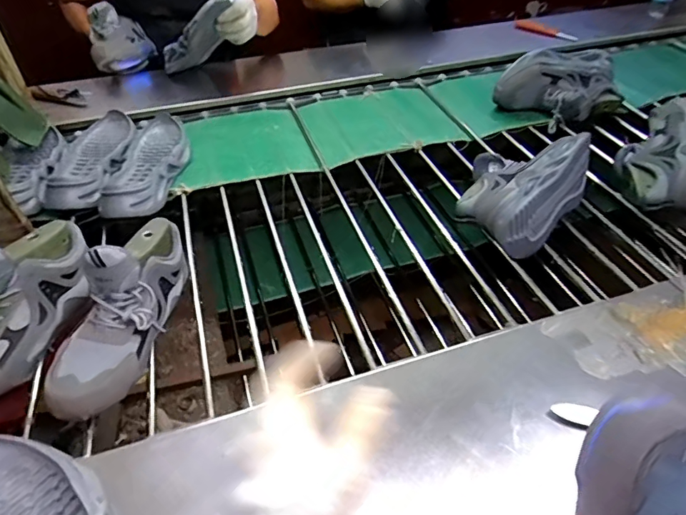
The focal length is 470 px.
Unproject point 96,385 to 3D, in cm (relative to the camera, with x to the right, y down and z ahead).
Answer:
(-28.9, 15.0, 55.4)

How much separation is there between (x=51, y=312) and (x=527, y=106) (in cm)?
103.1

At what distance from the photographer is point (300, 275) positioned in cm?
117.1

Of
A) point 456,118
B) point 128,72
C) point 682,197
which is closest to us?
point 682,197

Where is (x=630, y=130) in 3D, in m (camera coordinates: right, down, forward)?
(0.621, -0.274, 1.022)

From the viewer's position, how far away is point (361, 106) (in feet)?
3.824

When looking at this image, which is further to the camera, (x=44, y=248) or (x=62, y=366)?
(x=44, y=248)

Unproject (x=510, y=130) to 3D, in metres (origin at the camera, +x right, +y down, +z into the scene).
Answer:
(0.385, -0.291, 1.087)

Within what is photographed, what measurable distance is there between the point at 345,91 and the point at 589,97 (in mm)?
573

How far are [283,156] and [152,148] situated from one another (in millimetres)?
267

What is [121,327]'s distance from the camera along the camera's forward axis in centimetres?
58.5

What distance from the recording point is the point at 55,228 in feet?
2.175

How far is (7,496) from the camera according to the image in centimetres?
46.2

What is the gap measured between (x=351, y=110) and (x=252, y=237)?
43.2 centimetres

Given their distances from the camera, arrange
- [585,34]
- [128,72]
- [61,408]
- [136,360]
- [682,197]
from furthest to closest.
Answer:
[585,34]
[128,72]
[682,197]
[136,360]
[61,408]

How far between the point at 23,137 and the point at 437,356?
2.945 feet

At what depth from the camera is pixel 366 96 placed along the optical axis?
3.927ft

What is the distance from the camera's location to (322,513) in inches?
10.98

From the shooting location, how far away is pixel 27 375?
603mm

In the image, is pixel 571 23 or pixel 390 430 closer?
pixel 390 430

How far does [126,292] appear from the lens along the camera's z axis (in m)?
0.589

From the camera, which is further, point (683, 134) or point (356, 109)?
point (356, 109)

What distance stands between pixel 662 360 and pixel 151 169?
878mm
